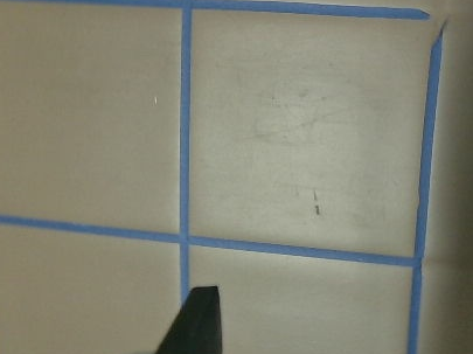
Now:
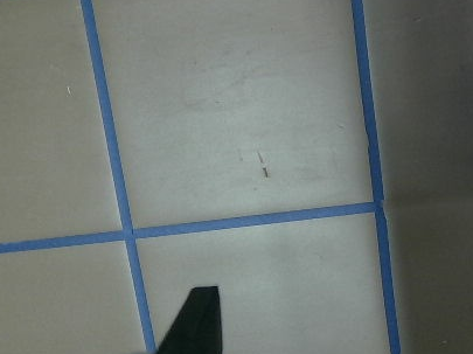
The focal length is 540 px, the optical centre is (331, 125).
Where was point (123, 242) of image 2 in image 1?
[177, 245]
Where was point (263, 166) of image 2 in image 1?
[316, 204]
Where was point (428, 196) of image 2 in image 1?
[465, 265]
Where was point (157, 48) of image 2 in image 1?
[241, 78]
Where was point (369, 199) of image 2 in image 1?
[410, 254]
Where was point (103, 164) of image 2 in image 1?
[173, 171]
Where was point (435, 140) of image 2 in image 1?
out of view
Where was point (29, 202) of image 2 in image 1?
[102, 191]
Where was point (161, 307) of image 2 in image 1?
hidden
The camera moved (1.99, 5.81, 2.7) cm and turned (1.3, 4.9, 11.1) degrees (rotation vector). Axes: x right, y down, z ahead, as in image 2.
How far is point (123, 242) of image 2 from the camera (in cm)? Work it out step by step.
Match in image 1: (177, 245)
Lens distortion: small
Without the rotation = (177, 245) rotated by (-1.3, -4.9, -11.1) degrees = (153, 294)
Shift in y = 294 - 242 = 52 px
Pixels from centre = 294 - 125 = 169 px
Depth = (focal length * move down - pixels from centre * move ahead) / shift = (540 * 5.81 - 169 * 2.7) / 52 = (3137.4 - 456.3) / 52 = 2681.1 / 52 = 51.6 cm
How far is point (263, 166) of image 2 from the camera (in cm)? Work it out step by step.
Match in image 1: (316, 204)
Lens distortion: small
Without the rotation = (316, 204) rotated by (-1.3, -4.9, -11.1) degrees = (287, 223)
Shift in y = 223 - 166 = 57 px
Pixels from centre = 223 - 125 = 98 px
Depth = (focal length * move down - pixels from centre * move ahead) / shift = (540 * 5.81 - 98 * 2.7) / 57 = (3137.4 - 264.6) / 57 = 2872.8 / 57 = 50.4 cm
